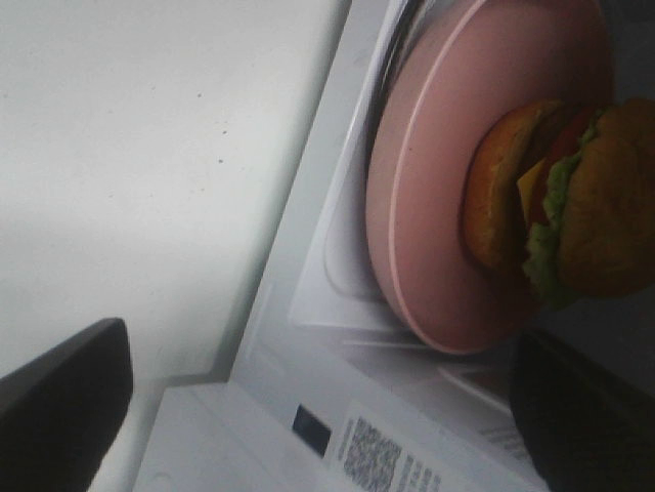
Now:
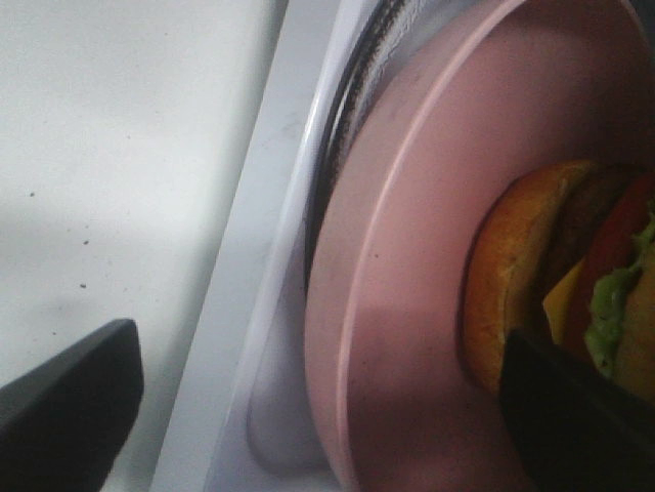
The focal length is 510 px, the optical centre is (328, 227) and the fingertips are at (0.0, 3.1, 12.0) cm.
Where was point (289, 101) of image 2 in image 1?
[359, 42]
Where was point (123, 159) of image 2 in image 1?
[245, 78]
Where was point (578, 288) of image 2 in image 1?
[541, 173]
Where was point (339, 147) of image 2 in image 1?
[389, 72]
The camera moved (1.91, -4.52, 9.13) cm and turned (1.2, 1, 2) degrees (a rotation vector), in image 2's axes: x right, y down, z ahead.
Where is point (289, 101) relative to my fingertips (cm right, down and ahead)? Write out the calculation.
Same point in image 1: (359, 42)
Lens distortion: small
With the camera's turn undone = (359, 42) rotated by (-1.2, -1, -2) degrees = (344, 53)
Disparity in x = 344 - 289 = 55 px
Pixels from centre = 344 - 328 = 16 px
Depth = (focal length * move right - pixels from centre * move ahead) / disparity = (510 * 1.91 - 16 * 9.13) / 55 = (974.1 - 146.08) / 55 = 828.02 / 55 = 15.1 cm
Right of the camera = (x - centre x) * depth / focal length = (289 - 328) * 15.1 / 510 = -1.2 cm
Down from the camera = (y - centre y) * depth / focal length = (101 - 227) * 15.1 / 510 = -3.7 cm
From the fingertips = (right, down, depth) - fingertips = (-1.2, -3.7, 15.1) - (0.0, 3.1, 12.0) = (-1.2, -6.8, 3.1) cm
Between the fingers? no
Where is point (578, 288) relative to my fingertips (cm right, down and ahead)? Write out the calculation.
Same point in image 1: (541, 173)
Lens distortion: small
With the camera's turn undone = (541, 173) rotated by (-1.2, -1, -2) degrees = (528, 177)
Disparity in y = 177 - 288 = -111 px
Pixels from centre = 177 - 227 = -50 px
Depth = (focal length * move down - pixels from centre * move ahead) / disparity = (510 * (-4.52) - (-50) * 9.13) / (-111) = (-2305.2 - (-456.5)) / (-111) = -1848.7 / (-111) = 16.7 cm
Right of the camera = (x - centre x) * depth / focal length = (578 - 328) * 16.7 / 510 = 8.2 cm
Down from the camera = (y - centre y) * depth / focal length = (288 - 227) * 16.7 / 510 = 2.0 cm
From the fingertips = (right, down, depth) - fingertips = (8.2, 2.0, 16.7) - (0.0, 3.1, 12.0) = (8.2, -1.1, 4.7) cm
Between the fingers? no
